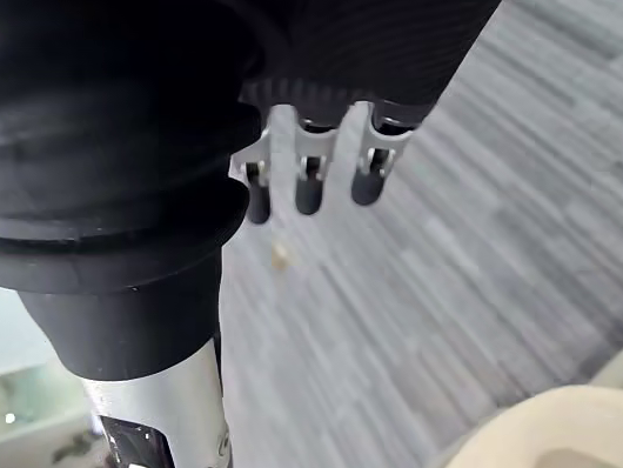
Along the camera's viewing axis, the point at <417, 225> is 91.5 cm out.
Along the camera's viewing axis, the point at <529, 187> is 69.8 cm out.
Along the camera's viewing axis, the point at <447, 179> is 83.2 cm out.
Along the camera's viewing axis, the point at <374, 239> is 105.8 cm out.
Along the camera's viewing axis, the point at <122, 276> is 5.3 cm out.
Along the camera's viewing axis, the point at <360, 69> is 8.2 cm out.
